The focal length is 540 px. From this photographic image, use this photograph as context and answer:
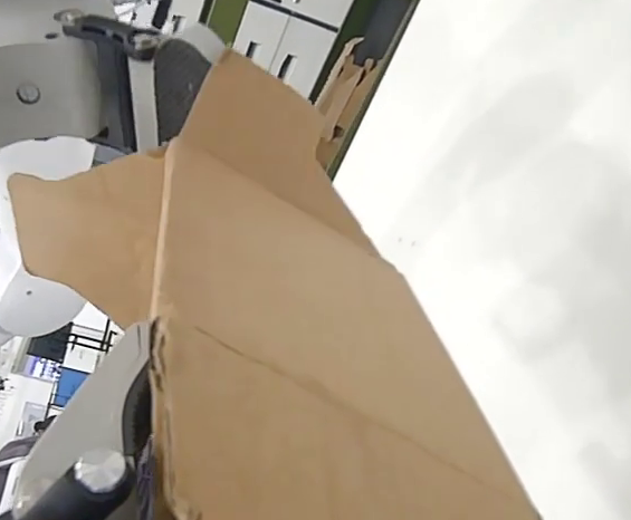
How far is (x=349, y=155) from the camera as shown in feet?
2.097

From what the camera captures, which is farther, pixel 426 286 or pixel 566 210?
pixel 426 286

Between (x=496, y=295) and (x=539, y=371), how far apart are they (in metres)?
0.064

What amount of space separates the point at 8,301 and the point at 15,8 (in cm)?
31.0

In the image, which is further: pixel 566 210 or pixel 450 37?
pixel 450 37

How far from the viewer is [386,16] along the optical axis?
3.384 ft

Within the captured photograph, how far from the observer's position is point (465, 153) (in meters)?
0.450

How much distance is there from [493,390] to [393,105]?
1.056 ft

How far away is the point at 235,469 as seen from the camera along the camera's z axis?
6.5cm

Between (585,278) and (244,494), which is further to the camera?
(585,278)

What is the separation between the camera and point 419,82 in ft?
1.759

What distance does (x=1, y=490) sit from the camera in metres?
0.913

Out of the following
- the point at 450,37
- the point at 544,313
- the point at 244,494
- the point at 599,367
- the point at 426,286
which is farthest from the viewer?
the point at 450,37

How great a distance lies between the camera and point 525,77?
0.409 m

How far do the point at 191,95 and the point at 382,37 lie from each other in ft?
3.031

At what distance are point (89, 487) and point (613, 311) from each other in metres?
0.293

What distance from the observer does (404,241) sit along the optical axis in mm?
496

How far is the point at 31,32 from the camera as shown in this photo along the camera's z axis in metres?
0.172

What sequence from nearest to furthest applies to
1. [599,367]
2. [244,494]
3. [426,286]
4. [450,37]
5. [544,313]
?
[244,494]
[599,367]
[544,313]
[426,286]
[450,37]

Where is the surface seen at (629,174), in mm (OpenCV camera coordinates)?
(161, -45, 316)

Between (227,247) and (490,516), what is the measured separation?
0.061 meters

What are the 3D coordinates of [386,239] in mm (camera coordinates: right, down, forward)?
(61, -21, 523)

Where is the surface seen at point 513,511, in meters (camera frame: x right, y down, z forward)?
(0.032, 0.041, 0.091)
